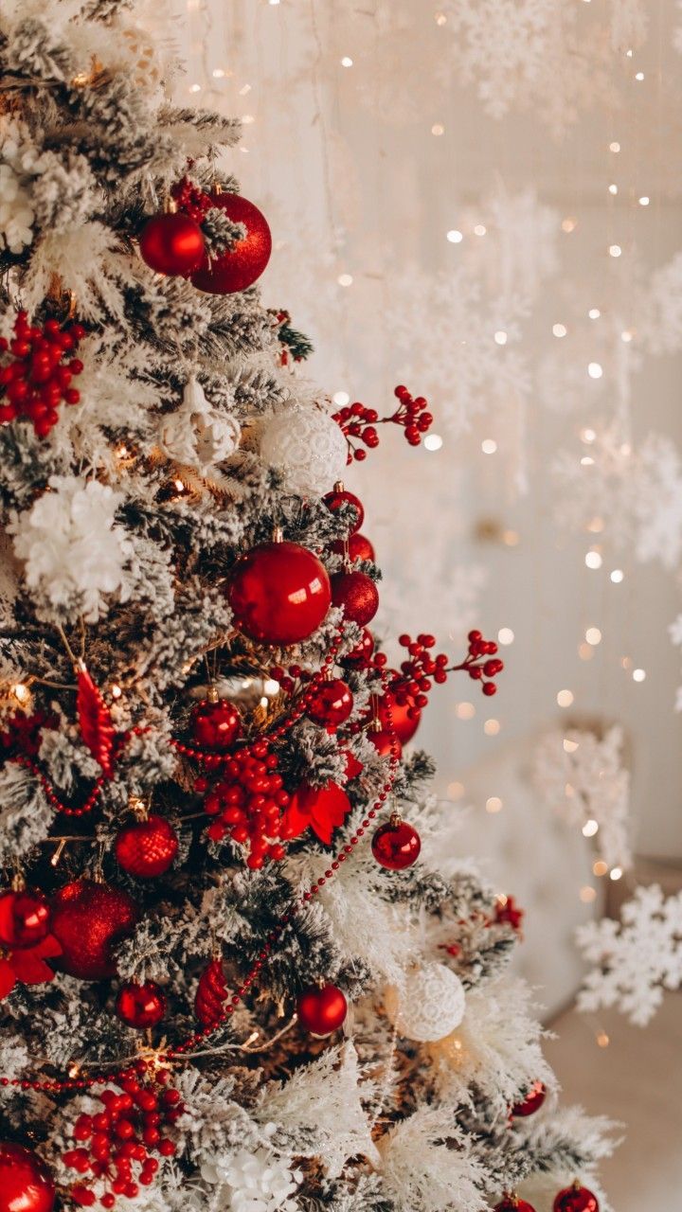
Question: Estimate depth: the cluster of red berries on stem at (x=124, y=1137). In metres, please. Leave out the unit.
Answer: 1.053

Question: Is the white lace ornament at (x=198, y=431) further back in the scene than the red berry sprig at (x=370, y=418)?
Answer: no

Question: How far is point (x=4, y=955) from where the picture was taken, in metres? Leave out the unit.
Answer: 1.056

Question: From the camera, how far is the red berry cluster at (x=249, y=804), in metres? Leave out the unit.
Answer: 1.036

Question: please estimate depth for the matte red ornament at (x=95, y=720)
In metres, please. Leave out the unit.
Answer: 0.985

